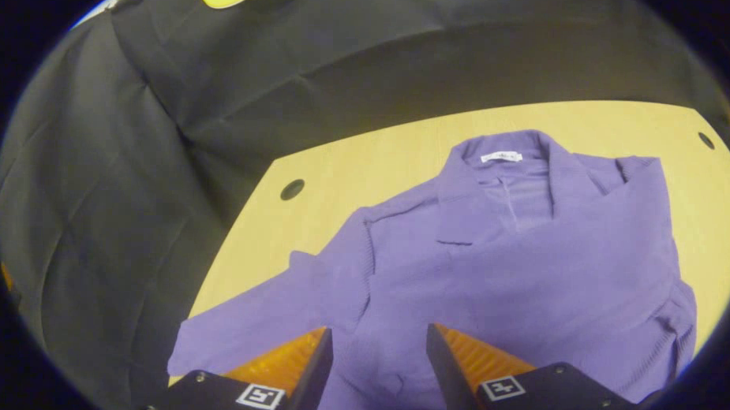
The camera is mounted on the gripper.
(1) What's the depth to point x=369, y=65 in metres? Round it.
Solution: 0.39
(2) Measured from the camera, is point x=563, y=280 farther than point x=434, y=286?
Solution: no
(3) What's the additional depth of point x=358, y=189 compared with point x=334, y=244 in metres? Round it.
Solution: 0.09
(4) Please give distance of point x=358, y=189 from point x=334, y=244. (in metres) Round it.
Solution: 0.12
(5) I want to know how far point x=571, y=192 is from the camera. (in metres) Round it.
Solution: 0.19
